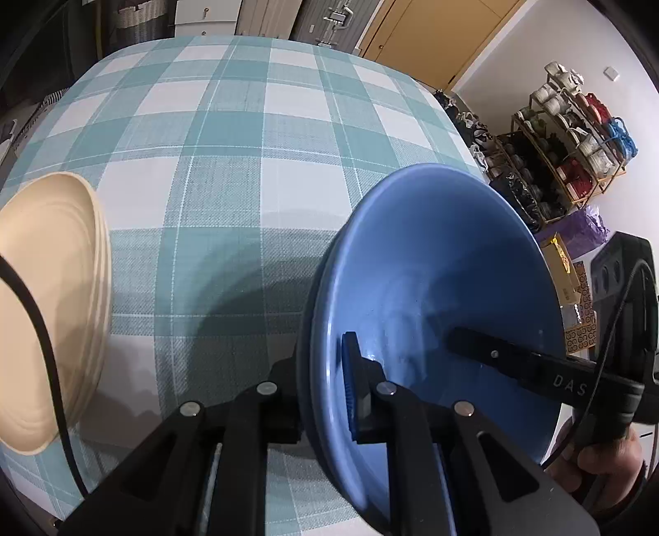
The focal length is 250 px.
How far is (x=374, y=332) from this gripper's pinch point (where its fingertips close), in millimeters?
30

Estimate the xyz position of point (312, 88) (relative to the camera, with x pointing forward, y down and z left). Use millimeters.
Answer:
(265, -242, 19)

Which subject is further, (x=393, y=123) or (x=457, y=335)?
(x=393, y=123)

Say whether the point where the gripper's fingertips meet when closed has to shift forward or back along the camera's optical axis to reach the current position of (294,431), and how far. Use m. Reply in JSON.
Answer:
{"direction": "back", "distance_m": 0.068}

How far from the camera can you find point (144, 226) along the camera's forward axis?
14.4 centimetres

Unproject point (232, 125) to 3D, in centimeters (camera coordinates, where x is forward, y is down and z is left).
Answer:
(20.1, -14.1, 9.0)

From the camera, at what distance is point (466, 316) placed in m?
0.153

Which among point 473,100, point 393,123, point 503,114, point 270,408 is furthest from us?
point 473,100

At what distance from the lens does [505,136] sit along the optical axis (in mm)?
1139

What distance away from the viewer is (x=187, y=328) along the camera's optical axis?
0.136 meters

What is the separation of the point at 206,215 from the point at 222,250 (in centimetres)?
3.2

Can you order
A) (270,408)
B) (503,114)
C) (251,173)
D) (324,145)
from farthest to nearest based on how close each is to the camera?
(503,114), (324,145), (251,173), (270,408)

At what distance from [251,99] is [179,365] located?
10.47 inches

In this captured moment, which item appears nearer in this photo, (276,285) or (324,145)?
(276,285)

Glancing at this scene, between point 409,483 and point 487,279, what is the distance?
0.140 meters

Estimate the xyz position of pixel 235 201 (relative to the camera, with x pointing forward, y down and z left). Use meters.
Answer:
(0.175, -0.054, 0.069)

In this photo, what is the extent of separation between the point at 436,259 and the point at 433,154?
0.227 meters

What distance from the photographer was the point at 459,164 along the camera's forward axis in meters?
0.312

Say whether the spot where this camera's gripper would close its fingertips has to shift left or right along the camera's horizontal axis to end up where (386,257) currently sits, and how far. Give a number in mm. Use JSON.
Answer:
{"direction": "right", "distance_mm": 32}

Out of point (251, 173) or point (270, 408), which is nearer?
point (270, 408)

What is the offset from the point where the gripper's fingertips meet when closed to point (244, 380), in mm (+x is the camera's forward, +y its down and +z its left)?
(6, 29, 50)

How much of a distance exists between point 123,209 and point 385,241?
0.187 meters

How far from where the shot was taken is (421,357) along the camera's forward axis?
154mm

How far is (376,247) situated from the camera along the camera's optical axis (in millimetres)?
120

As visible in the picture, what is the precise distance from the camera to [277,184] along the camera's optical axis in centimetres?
19.3

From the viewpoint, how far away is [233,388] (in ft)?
0.437

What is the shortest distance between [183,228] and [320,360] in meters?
0.145
